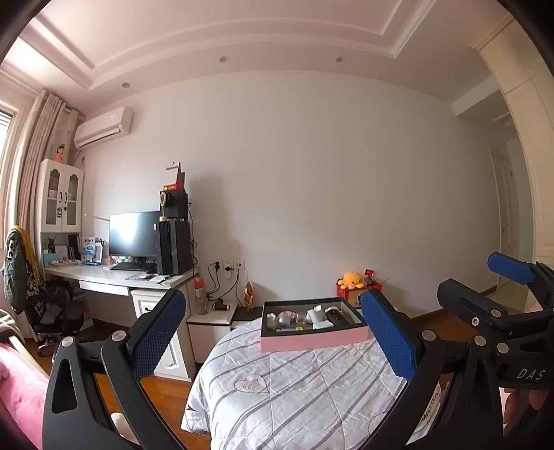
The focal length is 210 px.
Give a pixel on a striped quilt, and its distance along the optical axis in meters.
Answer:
[294, 391], 0.308 meters

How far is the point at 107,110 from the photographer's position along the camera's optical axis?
1679 millimetres

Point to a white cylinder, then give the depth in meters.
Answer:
(316, 314), 0.599 meters

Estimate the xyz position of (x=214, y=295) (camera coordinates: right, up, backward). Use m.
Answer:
(-0.458, -0.537, -1.606)

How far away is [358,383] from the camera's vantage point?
1.003 ft

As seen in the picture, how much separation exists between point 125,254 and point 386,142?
2529 mm

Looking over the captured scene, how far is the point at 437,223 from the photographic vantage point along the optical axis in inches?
66.08

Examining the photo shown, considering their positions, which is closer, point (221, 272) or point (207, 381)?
point (207, 381)

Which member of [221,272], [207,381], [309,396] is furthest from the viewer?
[221,272]

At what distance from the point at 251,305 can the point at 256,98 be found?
176.4 centimetres

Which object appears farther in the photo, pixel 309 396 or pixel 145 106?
pixel 145 106

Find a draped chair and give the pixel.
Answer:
[38, 294]

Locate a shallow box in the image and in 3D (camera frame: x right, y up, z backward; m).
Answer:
(312, 341), at (0.100, -0.281, -0.469)

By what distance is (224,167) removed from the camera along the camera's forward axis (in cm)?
165.9

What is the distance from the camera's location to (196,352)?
1.237m

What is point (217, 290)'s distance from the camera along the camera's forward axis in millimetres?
1609

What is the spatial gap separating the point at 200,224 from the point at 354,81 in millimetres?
2055

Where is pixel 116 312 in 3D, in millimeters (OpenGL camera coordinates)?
(-1571, -857, -1603)

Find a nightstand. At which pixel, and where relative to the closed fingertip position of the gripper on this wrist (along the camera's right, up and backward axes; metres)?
(211,317), offset (-0.403, -0.564, -1.173)

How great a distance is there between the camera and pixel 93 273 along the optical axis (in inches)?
46.98

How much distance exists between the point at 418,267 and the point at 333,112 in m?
1.659

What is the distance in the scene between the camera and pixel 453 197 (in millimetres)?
1693

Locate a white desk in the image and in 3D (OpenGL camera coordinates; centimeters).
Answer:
(114, 273), at (-117.6, -34.5, -125.4)
